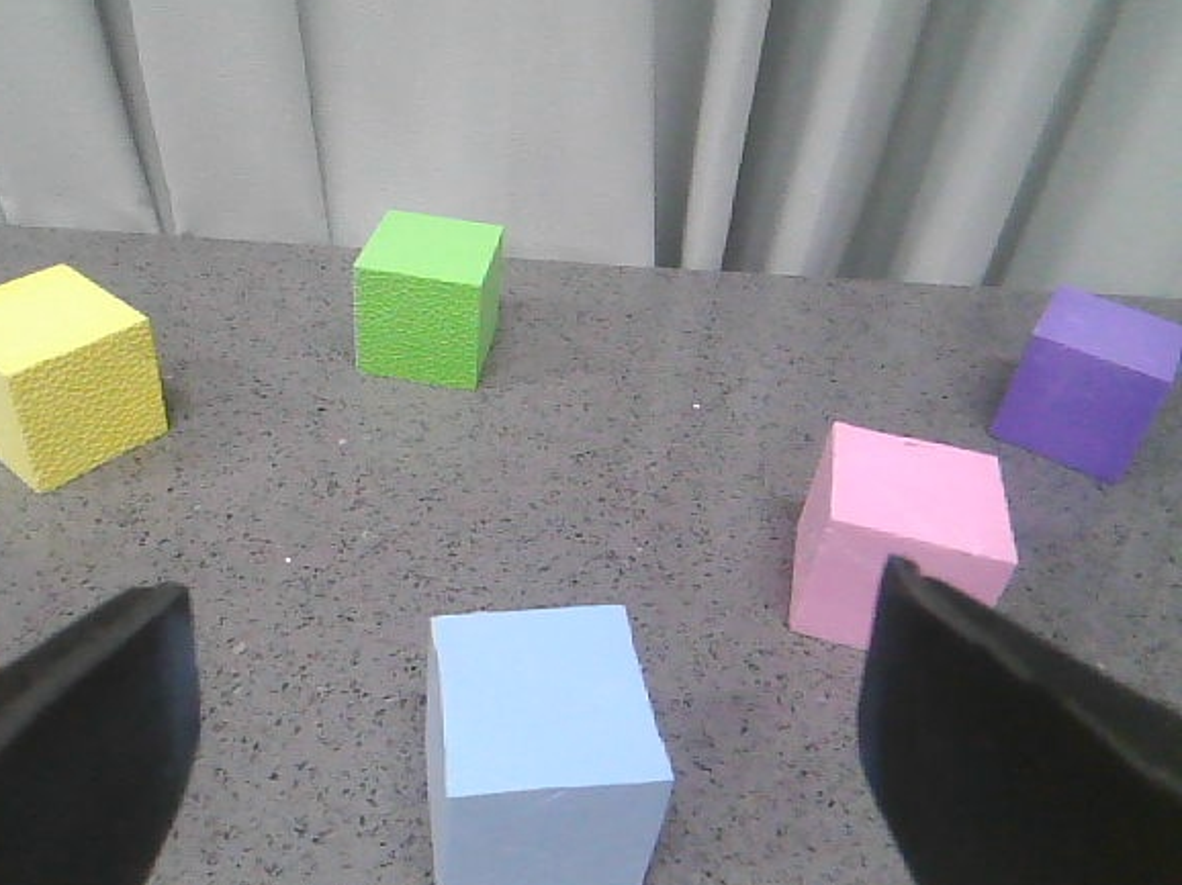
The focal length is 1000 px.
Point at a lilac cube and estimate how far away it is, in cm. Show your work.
Location: (1093, 381)
Endpoints: (1056, 461), (1126, 306)
Size in pixels = √((1126 − 1056)² + (461 − 306)²) = 170 px
Actual size ≈ 8.1 cm
Depth = focal length × actual size / size in pixels = 1000 × 8.1 / 170 = 47.6 cm
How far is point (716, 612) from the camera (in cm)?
39.0
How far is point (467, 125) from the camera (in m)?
0.559
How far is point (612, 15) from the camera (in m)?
0.518
